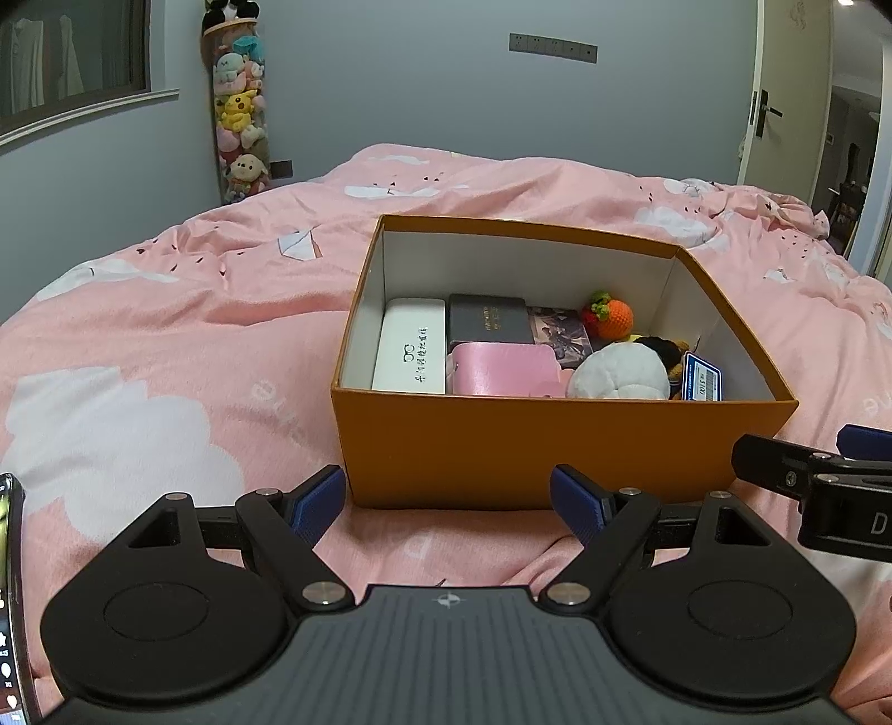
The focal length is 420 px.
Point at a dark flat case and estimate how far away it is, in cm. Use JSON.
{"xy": [488, 320], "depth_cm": 36.5}
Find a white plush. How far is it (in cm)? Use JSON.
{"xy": [619, 376], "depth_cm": 27.4}
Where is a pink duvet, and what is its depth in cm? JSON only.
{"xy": [167, 346], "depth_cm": 23.0}
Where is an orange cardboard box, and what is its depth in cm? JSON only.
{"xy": [557, 440], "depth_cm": 21.1}
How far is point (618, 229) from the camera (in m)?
0.553
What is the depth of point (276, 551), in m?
0.071
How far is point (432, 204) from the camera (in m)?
0.567
